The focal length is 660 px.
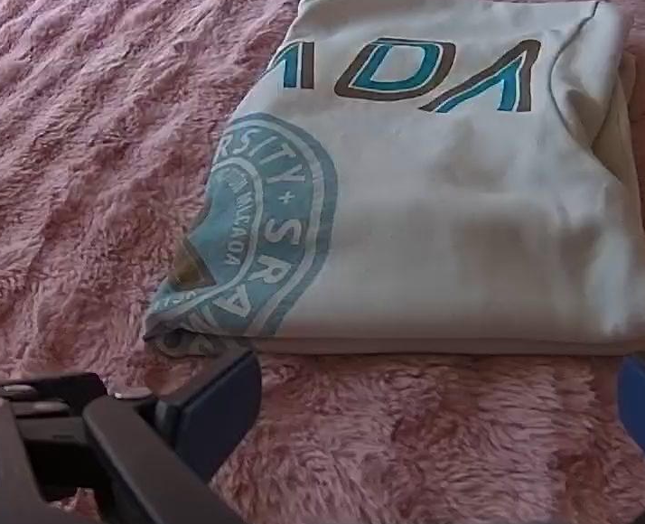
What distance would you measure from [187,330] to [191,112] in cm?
20.0

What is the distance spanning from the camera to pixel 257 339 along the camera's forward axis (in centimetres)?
31.9

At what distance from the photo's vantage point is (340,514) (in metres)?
0.26

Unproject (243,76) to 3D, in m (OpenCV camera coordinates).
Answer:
(-0.062, -0.139, 0.499)

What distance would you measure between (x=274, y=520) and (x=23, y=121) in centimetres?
41.5

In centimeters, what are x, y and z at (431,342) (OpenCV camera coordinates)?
(4.6, 3.5, 29.0)

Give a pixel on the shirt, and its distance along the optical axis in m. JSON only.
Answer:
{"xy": [440, 186], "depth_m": 0.316}

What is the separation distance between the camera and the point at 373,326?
29.2cm

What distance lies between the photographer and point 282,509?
0.27 meters

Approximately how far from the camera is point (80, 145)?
485 mm

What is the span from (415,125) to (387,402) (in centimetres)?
16.1

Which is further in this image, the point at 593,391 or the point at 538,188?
the point at 538,188

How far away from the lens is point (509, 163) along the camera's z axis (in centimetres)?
31.7

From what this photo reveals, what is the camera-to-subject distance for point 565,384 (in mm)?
267

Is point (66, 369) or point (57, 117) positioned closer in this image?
point (66, 369)

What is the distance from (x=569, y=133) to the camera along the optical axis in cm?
30.9

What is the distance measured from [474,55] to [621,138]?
0.12 metres

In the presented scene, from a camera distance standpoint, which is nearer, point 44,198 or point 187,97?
point 44,198
